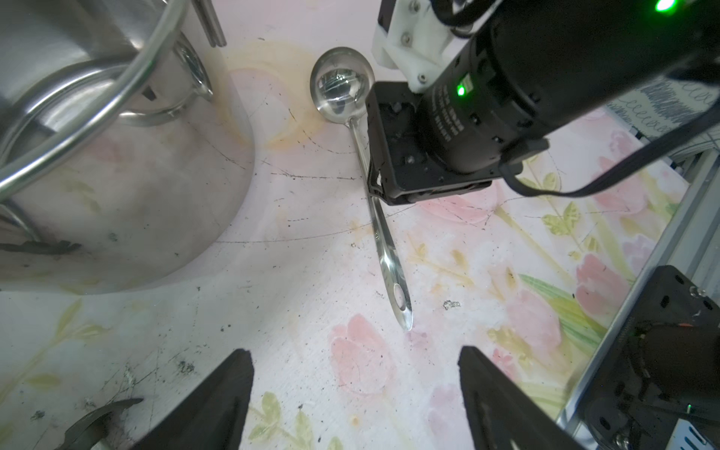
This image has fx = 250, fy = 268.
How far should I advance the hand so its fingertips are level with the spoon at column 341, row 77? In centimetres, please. 26.4cm
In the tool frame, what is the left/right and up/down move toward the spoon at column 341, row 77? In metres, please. 0.016m to the left / 0.093m up
